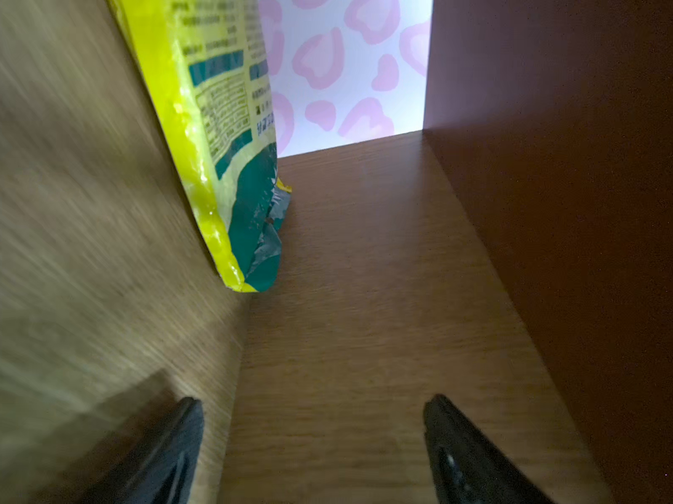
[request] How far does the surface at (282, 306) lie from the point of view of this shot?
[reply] Roughly 0.164 metres
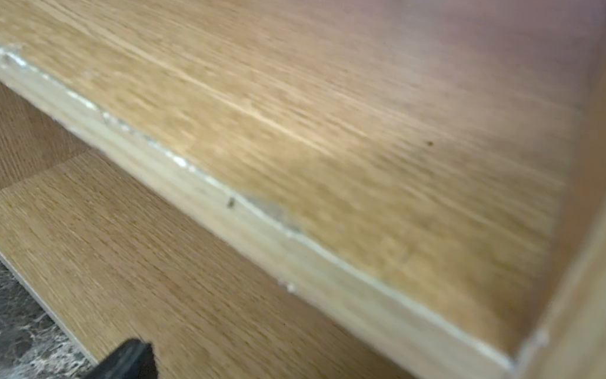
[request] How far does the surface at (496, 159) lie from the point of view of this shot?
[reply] Roughly 0.070 metres
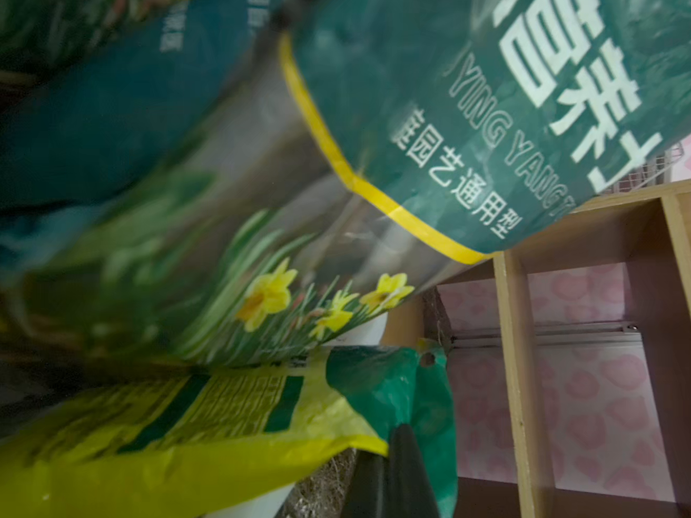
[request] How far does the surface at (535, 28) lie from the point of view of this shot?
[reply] Roughly 0.093 metres
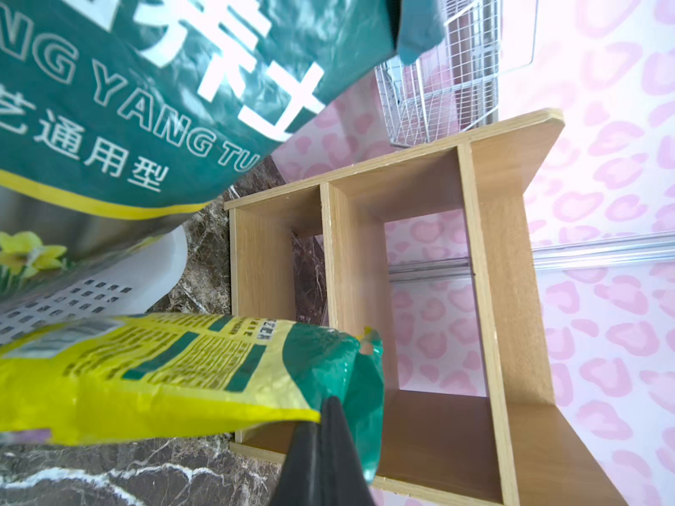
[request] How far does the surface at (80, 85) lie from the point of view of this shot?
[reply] Roughly 0.081 metres
